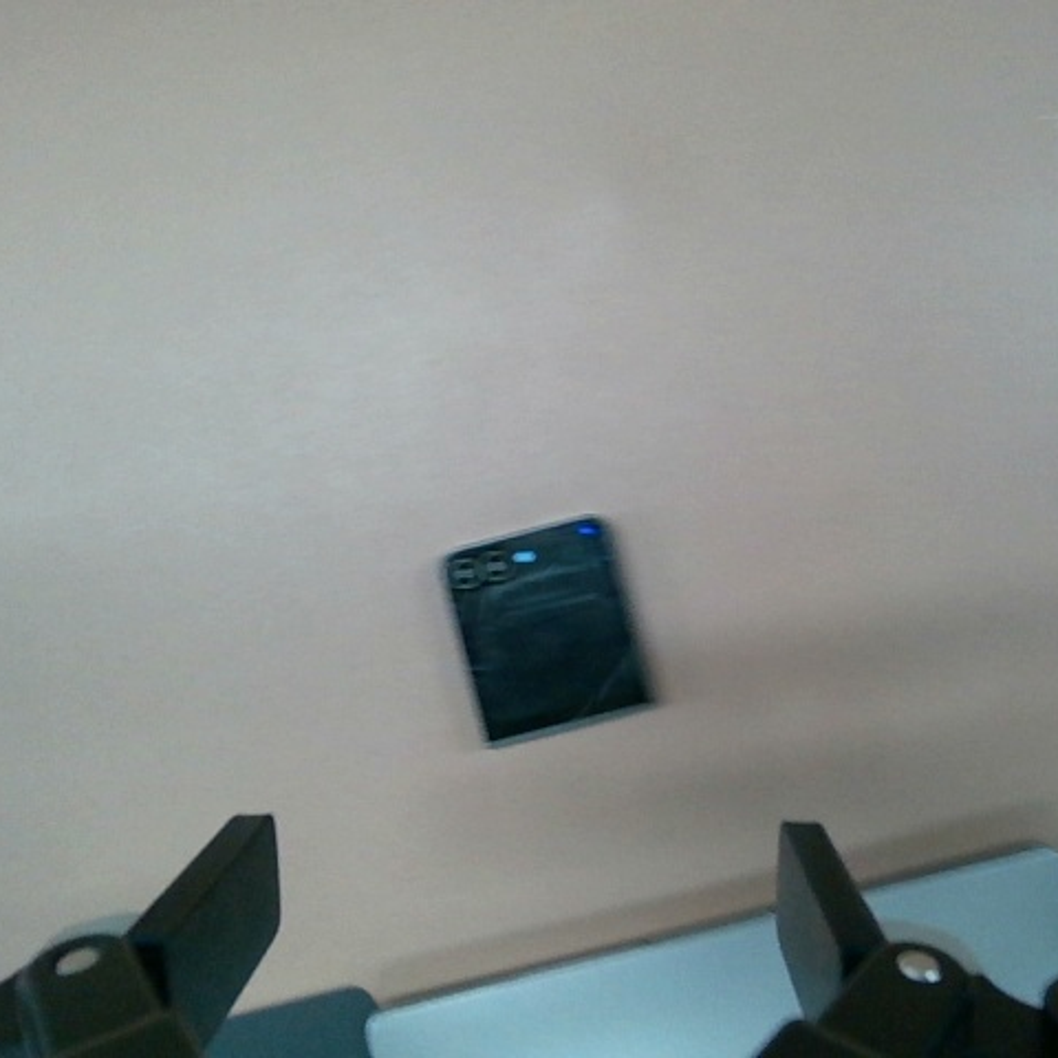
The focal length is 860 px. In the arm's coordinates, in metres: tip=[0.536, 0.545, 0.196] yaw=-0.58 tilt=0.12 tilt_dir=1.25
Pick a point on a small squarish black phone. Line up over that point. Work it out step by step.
Small squarish black phone: at (549, 627)
Spot straight below the gripper: (576, 673)
Gap right in the image ≈ -0.010 m
Gap up in the image ≈ 0.019 m
Image right, in the arm's axes = (cos(yaw), sin(yaw)) = (cos(-0.58), sin(-0.58)) = (0.836, -0.548)
Image up, in the arm's axes = (-sin(yaw), cos(yaw)) = (0.548, 0.836)
Move = gap right × image right + gap up × image up = -0.010 × (0.836, -0.548) + 0.019 × (0.548, 0.836) = (0.002, 0.021) m
New position = tip + move = (0.536, 0.545) + (0.002, 0.021) = (0.538, 0.566) m
Length of the move = √(0.002² + 0.021²) = 0.021 m
Already lined up (within 0.02 m)? 0.021 ≥ 0.02, so no
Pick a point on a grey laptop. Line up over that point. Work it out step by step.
Grey laptop: at (765, 990)
Spot straight below the gripper: (576, 673)
Gap right in the image ≈ 0.077 m
Gap up in the image ≈ -0.134 m
Image right, in the arm's axes = (cos(yaw), sin(yaw)) = (cos(-0.58), sin(-0.58)) = (0.836, -0.548)
Image up, in the arm's axes = (-sin(yaw), cos(yaw)) = (0.548, 0.836)
Move = gap right × image right + gap up × image up = 0.077 × (0.836, -0.548) + (-0.134) × (0.548, 0.836) = (-0.009, -0.154) m
New position = tip + move = (0.536, 0.545) + (-0.009, -0.154) = (0.527, 0.391) m
Length of the move = √((-0.009)² + (-0.154)²) = 0.154 m
Already lined up (within 0.02 m)? 0.154 ≥ 0.02, so no
